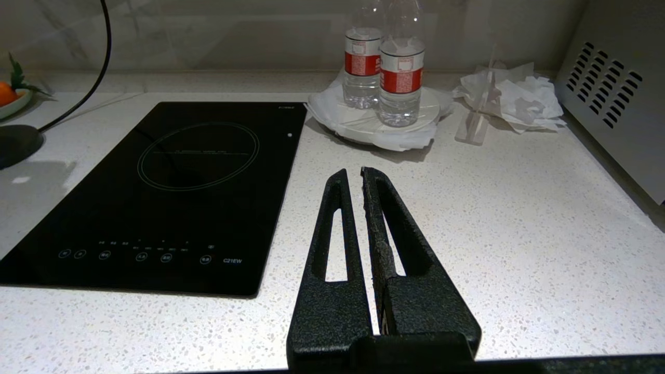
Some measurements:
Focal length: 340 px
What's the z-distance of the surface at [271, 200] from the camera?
approximately 452 millimeters

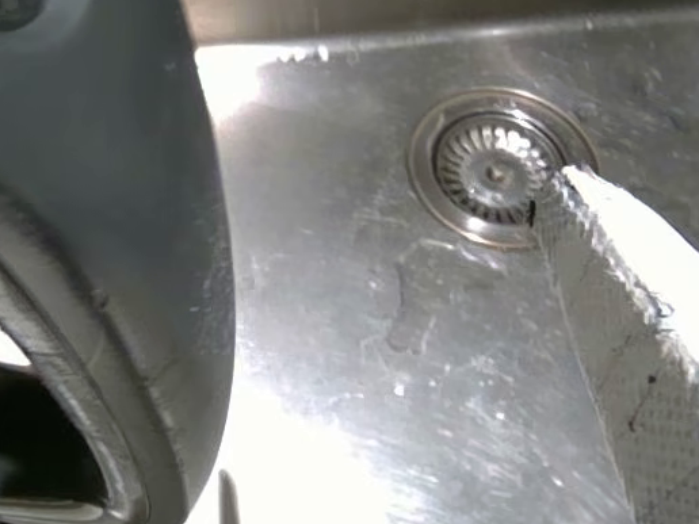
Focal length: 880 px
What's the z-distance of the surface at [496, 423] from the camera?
approximately 509 millimeters

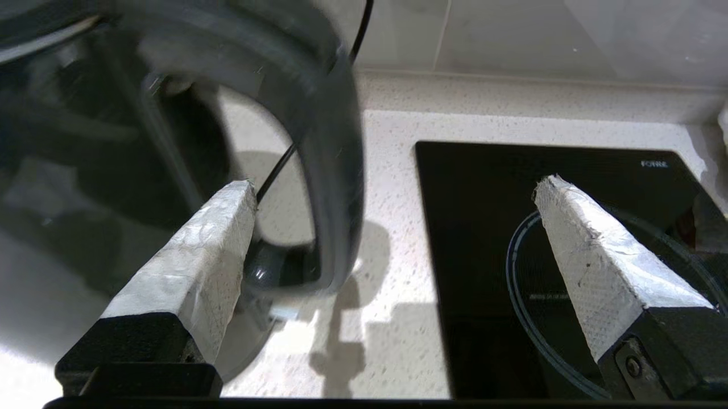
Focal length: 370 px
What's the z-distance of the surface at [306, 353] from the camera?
approximately 261 millimeters

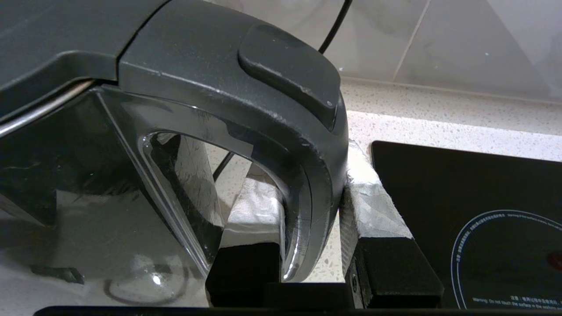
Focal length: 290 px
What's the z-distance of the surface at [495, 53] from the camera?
approximately 323 millimeters

